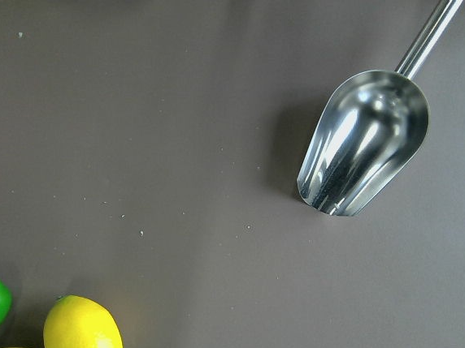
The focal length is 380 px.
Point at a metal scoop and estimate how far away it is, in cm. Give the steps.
Position in the image: (372, 125)
Edges: (344, 82), (428, 123)
Apparent size = sqrt((428 - 344)^2 + (123 - 82)^2) = 93 px
Physical size ≈ 8.6 cm
Depth = focal length * physical size / apparent size = 380 * 8.6 / 93 = 35.1 cm
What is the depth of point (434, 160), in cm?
39.1
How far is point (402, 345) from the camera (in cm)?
38.7
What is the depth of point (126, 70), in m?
0.405
